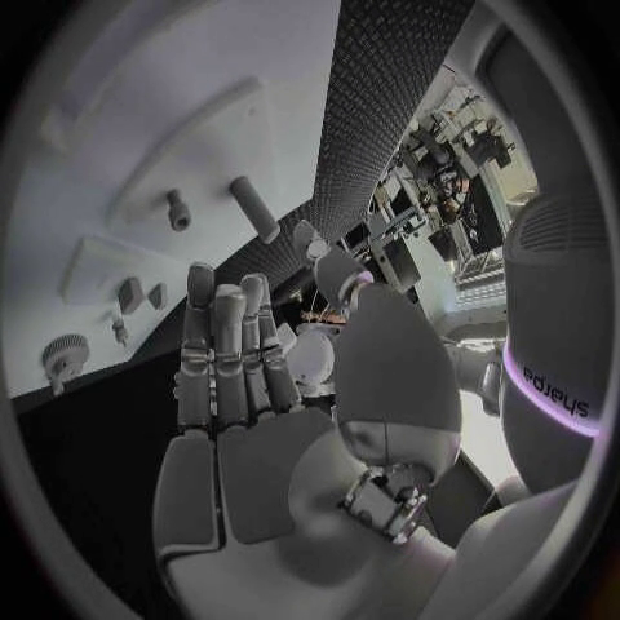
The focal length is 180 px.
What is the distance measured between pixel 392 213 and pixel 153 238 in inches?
64.27

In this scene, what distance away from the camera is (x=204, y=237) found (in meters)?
0.147

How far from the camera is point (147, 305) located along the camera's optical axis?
0.155 meters

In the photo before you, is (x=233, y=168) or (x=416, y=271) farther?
(x=416, y=271)

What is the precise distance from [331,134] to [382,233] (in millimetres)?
1156

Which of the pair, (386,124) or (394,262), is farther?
(394,262)

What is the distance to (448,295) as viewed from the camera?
2782 millimetres

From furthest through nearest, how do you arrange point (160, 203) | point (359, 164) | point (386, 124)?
1. point (359, 164)
2. point (386, 124)
3. point (160, 203)

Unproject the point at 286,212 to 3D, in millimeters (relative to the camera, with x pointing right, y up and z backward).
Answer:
(-25, 102, -216)

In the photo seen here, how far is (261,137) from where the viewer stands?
0.095 metres

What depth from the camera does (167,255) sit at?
0.124 m

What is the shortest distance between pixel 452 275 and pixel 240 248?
12.573ft

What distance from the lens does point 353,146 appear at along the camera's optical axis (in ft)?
0.552

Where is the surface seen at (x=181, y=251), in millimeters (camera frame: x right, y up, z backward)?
(-116, 44, -136)

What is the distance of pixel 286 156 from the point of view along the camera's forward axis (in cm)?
12.7

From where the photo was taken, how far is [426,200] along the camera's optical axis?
70.19 inches

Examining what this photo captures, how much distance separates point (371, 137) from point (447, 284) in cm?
374.2
